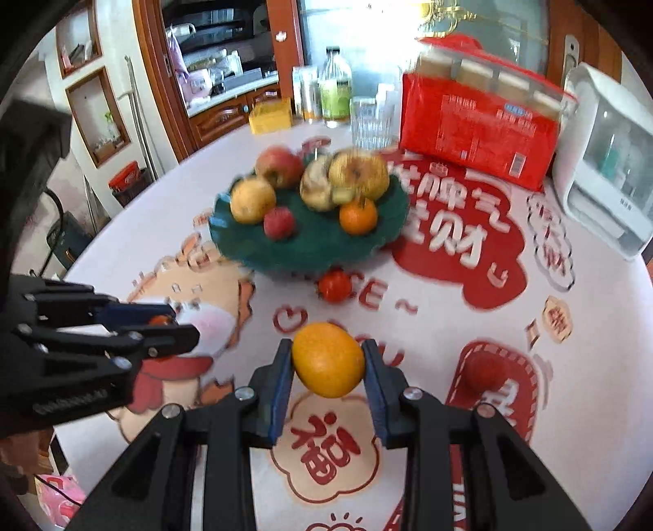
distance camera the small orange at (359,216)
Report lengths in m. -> 0.243 m
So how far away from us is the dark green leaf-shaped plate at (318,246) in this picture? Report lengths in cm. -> 25.7 cm
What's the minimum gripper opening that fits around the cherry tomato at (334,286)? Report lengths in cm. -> 3.0 cm
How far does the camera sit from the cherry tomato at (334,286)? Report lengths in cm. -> 20.8 cm
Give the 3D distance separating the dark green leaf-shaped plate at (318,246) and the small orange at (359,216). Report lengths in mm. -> 52 mm
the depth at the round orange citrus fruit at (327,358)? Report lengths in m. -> 0.098 m
